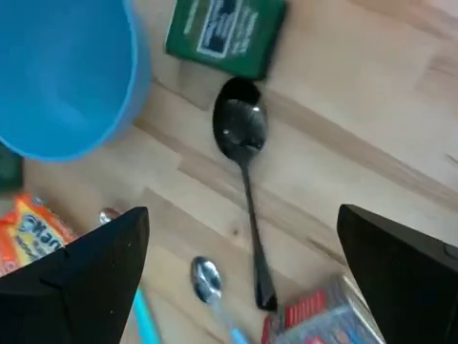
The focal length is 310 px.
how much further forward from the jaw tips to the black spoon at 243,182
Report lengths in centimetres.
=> 15.1 centimetres from the fingertips.
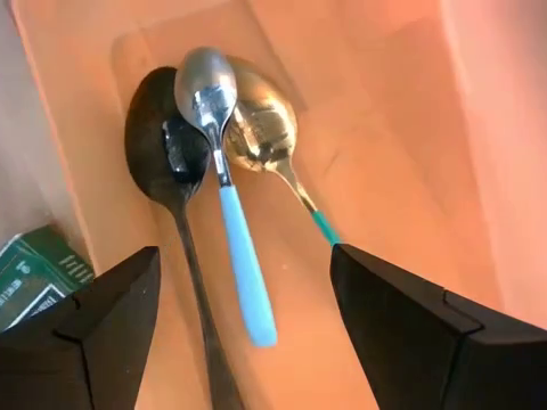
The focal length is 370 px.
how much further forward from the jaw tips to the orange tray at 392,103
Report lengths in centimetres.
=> 9.7 centimetres from the fingertips.
